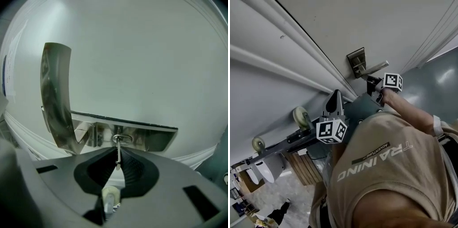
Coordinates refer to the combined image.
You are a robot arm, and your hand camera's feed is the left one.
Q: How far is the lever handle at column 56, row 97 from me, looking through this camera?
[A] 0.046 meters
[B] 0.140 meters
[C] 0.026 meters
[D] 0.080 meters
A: A
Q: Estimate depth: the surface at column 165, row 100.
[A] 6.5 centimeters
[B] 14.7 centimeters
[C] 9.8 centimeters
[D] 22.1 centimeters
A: C
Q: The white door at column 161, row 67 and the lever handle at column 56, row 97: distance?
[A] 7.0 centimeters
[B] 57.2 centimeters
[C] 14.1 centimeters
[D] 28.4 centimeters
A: C
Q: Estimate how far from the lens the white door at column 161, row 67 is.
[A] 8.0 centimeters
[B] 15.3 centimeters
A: A
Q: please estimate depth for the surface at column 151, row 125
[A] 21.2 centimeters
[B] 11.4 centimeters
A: B
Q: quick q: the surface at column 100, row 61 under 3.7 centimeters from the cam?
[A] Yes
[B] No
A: B
